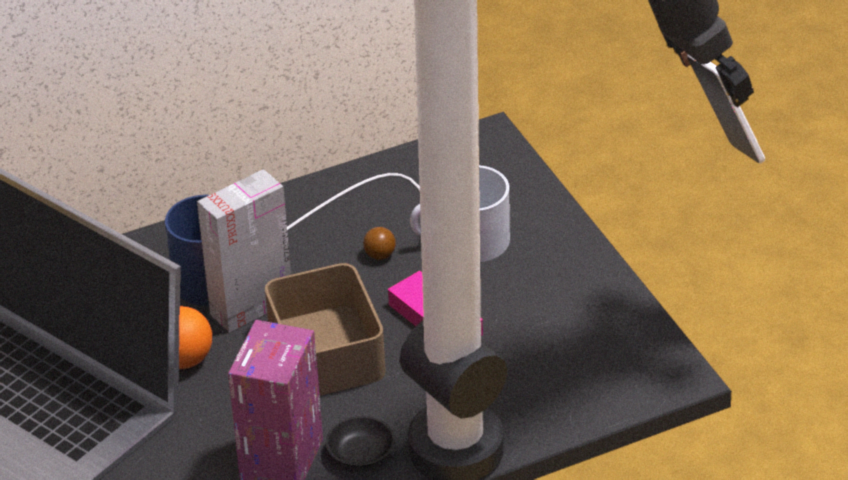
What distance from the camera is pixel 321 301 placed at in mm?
3198

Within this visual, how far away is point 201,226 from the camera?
122.77 inches

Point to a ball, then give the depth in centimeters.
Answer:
(379,243), 325.2 centimeters

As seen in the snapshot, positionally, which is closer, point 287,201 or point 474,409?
point 474,409

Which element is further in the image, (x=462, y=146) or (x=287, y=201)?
(x=287, y=201)

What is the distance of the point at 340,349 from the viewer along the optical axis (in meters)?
3.066

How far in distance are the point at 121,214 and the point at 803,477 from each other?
1153 mm

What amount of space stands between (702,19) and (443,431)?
0.535 meters

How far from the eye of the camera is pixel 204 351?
10.229 ft

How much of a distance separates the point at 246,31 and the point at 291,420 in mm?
779

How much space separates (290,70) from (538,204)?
44.6cm

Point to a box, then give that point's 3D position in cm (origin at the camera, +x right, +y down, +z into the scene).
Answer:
(243,247), at (-21.0, 0.9, 312.4)

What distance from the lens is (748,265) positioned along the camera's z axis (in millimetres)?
4440

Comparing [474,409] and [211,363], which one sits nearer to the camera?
[474,409]

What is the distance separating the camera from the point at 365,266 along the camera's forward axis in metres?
3.270

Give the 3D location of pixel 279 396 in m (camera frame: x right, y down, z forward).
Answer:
(-0.156, 0.169, 2.888)

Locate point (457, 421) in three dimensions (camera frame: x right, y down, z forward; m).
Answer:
(0.037, 0.200, 2.951)

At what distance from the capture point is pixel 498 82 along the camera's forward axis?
15.878 feet

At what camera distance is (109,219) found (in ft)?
11.855
